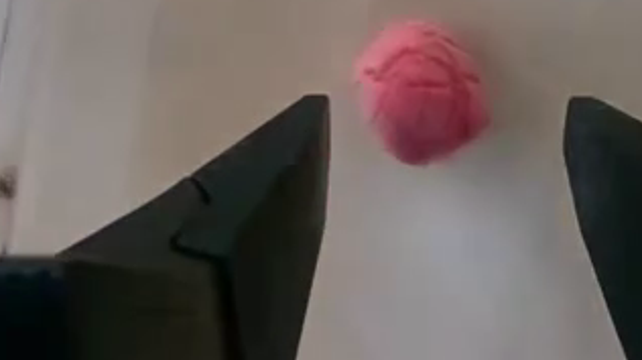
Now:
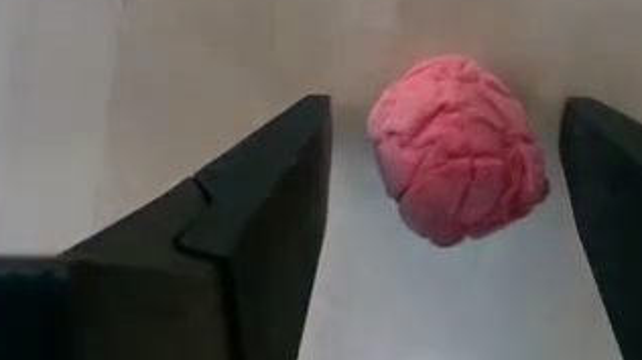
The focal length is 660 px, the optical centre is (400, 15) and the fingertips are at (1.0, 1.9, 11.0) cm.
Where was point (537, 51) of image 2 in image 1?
[484, 19]
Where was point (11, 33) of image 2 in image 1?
[71, 11]
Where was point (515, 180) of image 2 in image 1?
[461, 107]
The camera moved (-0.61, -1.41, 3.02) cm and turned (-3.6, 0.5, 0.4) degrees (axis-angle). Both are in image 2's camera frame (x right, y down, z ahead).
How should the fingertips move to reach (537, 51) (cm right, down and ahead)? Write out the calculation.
In image 1: (484, 19)
Lens distortion: small
Without the rotation = (484, 19) rotated by (3.6, -0.5, -0.4) degrees = (478, -23)
Disparity in y = -23 - 51 = -74 px
Pixels from centre = -23 - 15 = -38 px
Depth = (focal length · move down - pixels from centre · move ahead) / disparity = (660 · (-1.41) - (-38) · 3.02) / (-74) = (-930.6 - (-114.76)) / (-74) = -815.84 / (-74) = 11.0 cm
Right of the camera = (x - centre x) · depth / focal length = (537 - 400) · 11.0 / 660 = 2.3 cm
Down from the camera = (y - centre y) · depth / focal length = (51 - 15) · 11.0 / 660 = 0.6 cm
From the fingertips = (right, down, depth) - fingertips = (2.3, 0.6, 11.0) - (1.0, 1.9, 11.0) = (1.3, -1.3, 0.0) cm
Between the fingers? maybe
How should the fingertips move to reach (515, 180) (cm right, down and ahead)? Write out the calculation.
In image 1: (461, 107)
Lens distortion: small
Without the rotation = (461, 107) rotated by (3.6, -0.5, -0.4) degrees = (455, 65)
Disparity in y = 65 - 180 = -115 px
Pixels from centre = 65 - 15 = 50 px
Depth = (focal length · move down - pixels from centre · move ahead) / disparity = (660 · (-1.41) - 50 · 3.02) / (-115) = (-930.6 - 151) / (-115) = -1081.6 / (-115) = 9.4 cm
Right of the camera = (x - centre x) · depth / focal length = (515 - 400) · 9.4 / 660 = 1.6 cm
Down from the camera = (y - centre y) · depth / focal length = (180 - 15) · 9.4 / 660 = 2.4 cm
From the fingertips = (right, down, depth) - fingertips = (1.6, 2.4, 9.4) - (1.0, 1.9, 11.0) = (0.6, 0.5, -1.6) cm
Between the fingers? yes
